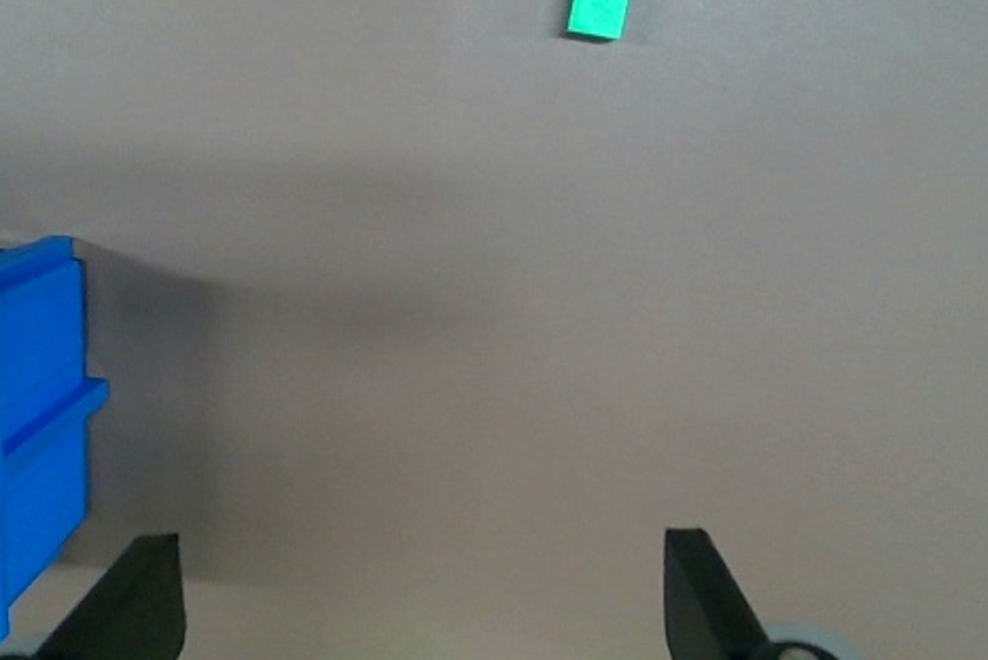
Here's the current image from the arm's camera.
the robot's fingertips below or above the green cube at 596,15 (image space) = below
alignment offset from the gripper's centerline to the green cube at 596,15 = right 94 millimeters, then up 168 millimeters
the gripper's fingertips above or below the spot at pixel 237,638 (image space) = above
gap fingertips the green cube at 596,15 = 447 millimeters
